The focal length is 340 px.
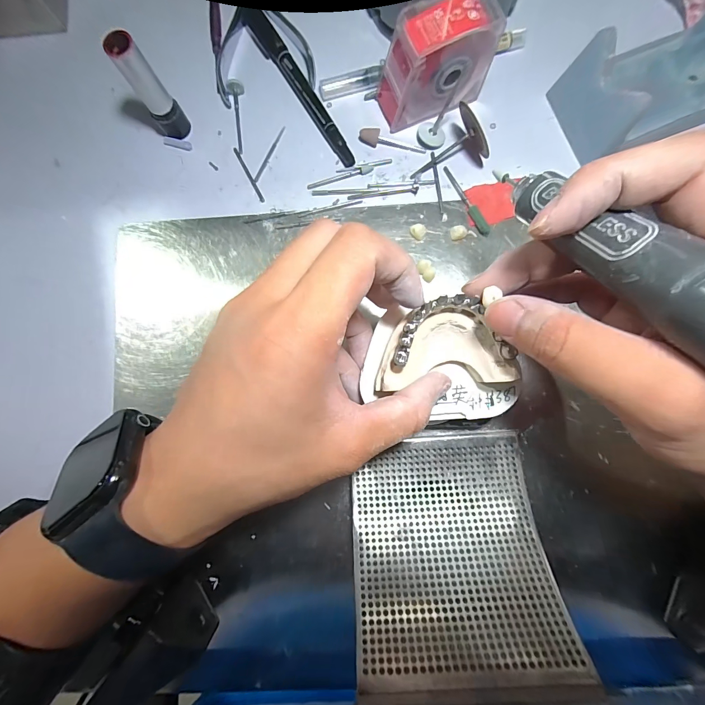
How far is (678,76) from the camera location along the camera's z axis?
0.222 meters

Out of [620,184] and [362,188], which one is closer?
[620,184]

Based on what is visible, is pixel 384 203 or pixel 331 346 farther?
pixel 384 203

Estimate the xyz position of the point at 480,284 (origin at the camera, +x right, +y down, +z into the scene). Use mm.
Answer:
(57, -30, 151)

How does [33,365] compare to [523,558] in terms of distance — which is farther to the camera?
[33,365]

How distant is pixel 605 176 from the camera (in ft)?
0.346

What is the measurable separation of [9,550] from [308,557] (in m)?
0.140

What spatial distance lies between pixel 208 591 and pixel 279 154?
0.281 meters

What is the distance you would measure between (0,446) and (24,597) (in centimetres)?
20.6

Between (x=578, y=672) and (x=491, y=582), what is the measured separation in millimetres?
41

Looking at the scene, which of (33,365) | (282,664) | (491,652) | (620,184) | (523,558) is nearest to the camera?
(620,184)

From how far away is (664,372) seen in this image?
103 mm

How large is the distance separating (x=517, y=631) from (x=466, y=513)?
52 millimetres

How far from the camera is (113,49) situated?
180 millimetres

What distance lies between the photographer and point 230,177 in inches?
9.09

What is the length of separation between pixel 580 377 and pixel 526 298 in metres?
0.036

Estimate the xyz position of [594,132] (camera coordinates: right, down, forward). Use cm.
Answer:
(15.0, -13.6, 20.9)

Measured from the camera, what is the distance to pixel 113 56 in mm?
181

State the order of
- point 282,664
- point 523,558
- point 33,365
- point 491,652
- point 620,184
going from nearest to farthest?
point 620,184
point 491,652
point 523,558
point 282,664
point 33,365

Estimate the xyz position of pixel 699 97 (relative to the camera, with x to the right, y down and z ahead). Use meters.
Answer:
(0.218, -0.160, 0.213)

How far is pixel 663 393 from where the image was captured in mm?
102

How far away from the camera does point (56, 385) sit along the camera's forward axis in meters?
0.326

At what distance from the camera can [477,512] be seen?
188mm
